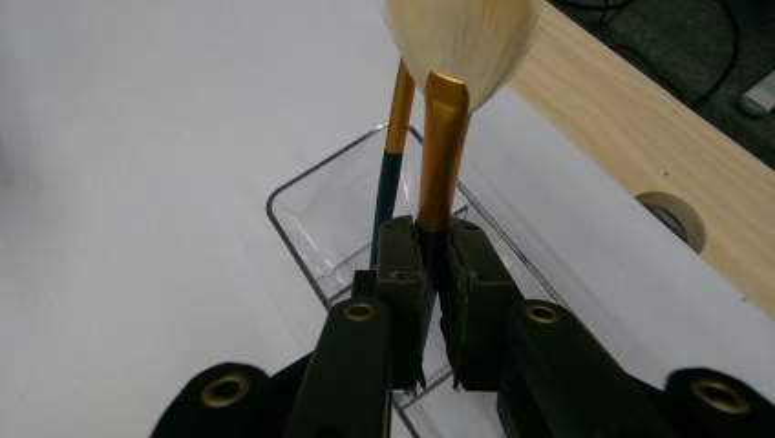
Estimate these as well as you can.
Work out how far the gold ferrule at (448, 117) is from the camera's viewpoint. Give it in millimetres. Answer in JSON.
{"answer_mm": 81}
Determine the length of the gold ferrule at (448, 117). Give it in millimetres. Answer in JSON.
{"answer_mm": 36}
